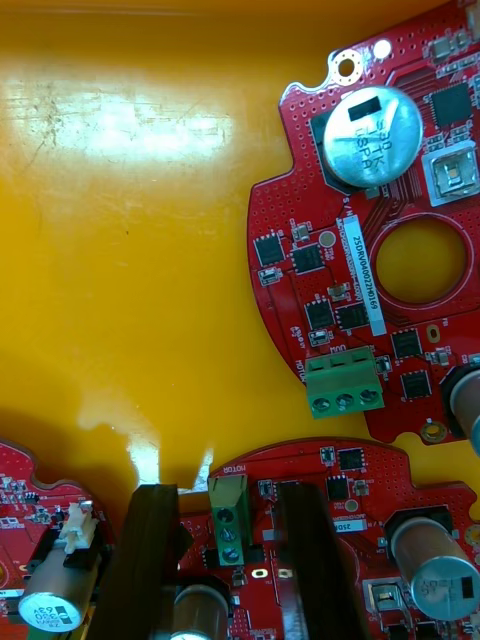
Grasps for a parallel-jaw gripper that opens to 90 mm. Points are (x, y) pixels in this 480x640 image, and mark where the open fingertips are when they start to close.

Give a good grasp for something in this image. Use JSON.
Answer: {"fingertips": [[323, 313], [357, 430]]}

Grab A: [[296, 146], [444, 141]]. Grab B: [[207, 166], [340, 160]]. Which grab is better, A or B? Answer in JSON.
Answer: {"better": "A", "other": "finger_hits_object"}

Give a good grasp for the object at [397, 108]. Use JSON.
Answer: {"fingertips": [[299, 70], [433, 215]]}

